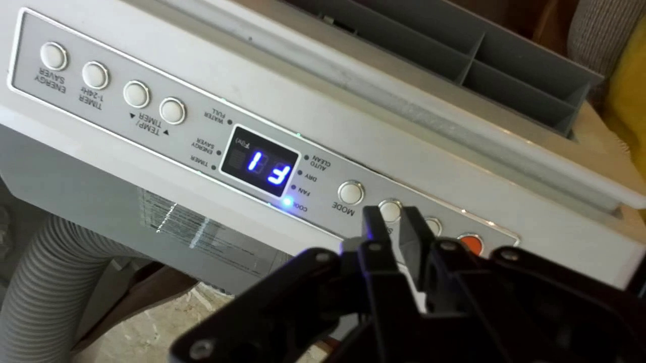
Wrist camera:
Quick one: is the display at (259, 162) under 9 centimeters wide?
Yes
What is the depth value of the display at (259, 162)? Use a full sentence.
From the viewpoint of this photo, the display at (259, 162) is 221 millimeters away.
